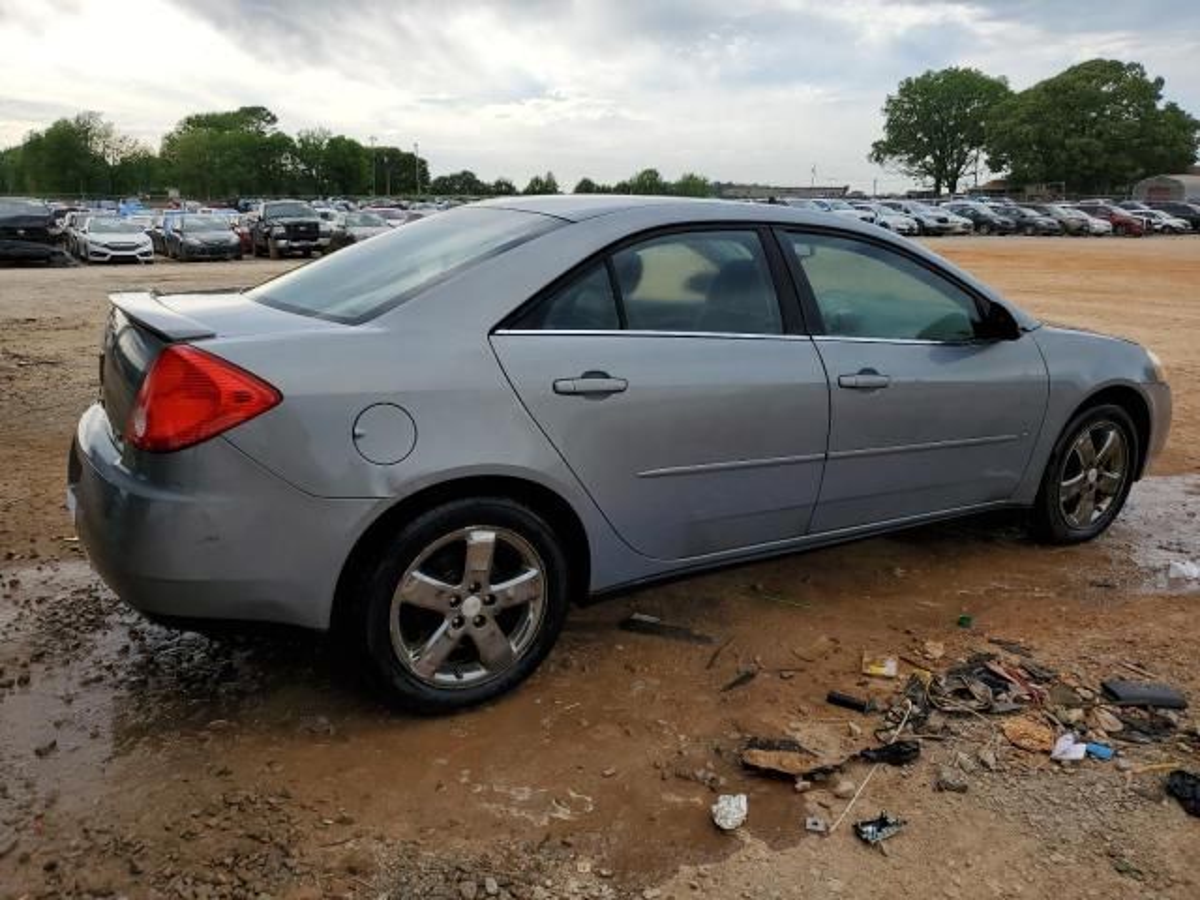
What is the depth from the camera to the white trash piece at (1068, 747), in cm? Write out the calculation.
Edge pixels: (1051, 749), (1086, 749)
True size across the line of sight ≈ 10.6 cm
Apparent size = 1086 - 1051 = 35 px
Focal length ≈ 1000 px
Depth = focal length * true size / apparent size = 1000 * 10.6 / 35 = 302.9 cm
